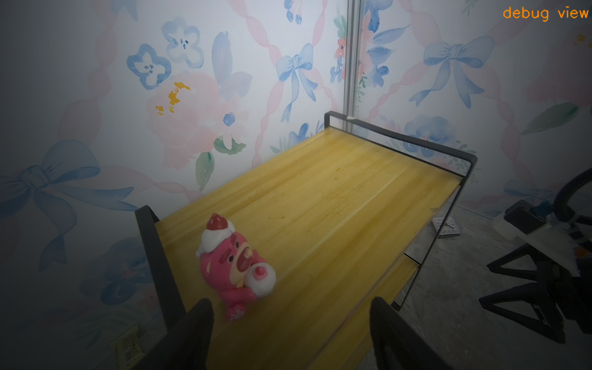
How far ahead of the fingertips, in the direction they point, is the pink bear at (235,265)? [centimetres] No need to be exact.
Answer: approximately 4 centimetres
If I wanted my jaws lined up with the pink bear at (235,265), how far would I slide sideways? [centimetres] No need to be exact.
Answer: left: 3 centimetres
